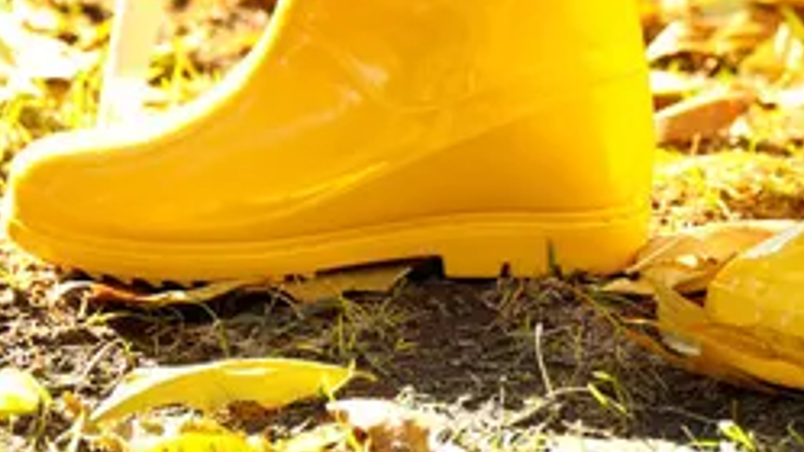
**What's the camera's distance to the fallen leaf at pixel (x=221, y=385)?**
146 cm

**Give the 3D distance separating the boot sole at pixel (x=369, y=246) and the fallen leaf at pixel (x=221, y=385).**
15 cm

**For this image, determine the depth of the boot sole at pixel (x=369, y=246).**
160 cm

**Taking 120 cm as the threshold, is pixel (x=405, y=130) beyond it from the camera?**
yes

